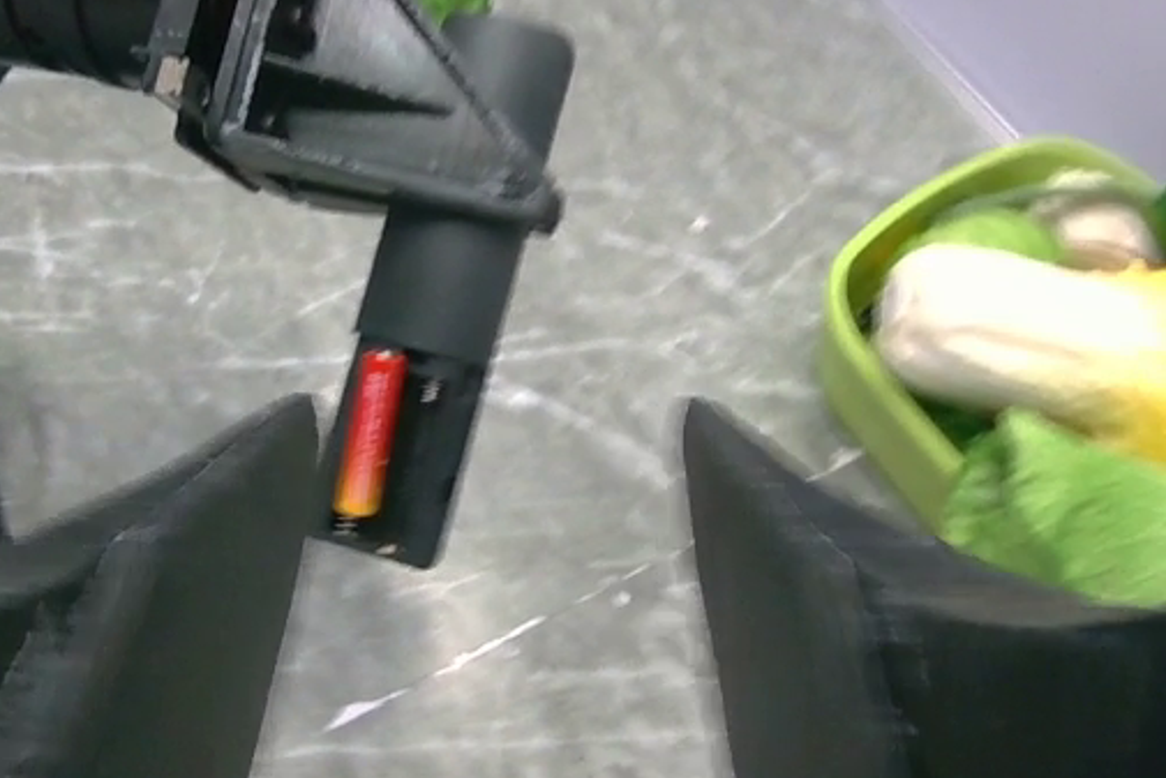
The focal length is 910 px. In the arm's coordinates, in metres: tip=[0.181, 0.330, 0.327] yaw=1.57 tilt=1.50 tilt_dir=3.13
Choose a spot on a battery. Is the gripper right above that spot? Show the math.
Battery: pixel (384, 365)
Going straight down, the gripper lands at: (412, 758)
Gap right in the image ≈ -0.021 m
Gap up in the image ≈ 0.052 m
Image right, in the arm's axes = (cos(yaw), sin(yaw)) = (cos(1.57), sin(1.57)) = (0.001, 1.000)
Image up, in the arm's axes = (-sin(yaw), cos(yaw)) = (-1.000, 0.001)
Move = gap right * image right + gap up * image up = -0.021 * (0.001, 1.000) + 0.052 * (-1.000, 0.001) = (-0.052, -0.021) m
Target = tip + move = (0.181, 0.330) + (-0.052, -0.021) = (0.129, 0.309) m
Length of the move = sqrt((-0.052)^2 + (-0.021)^2) = 0.056 m
Lined up (within 0.02 m)? 0.056 >= 0.02, so no
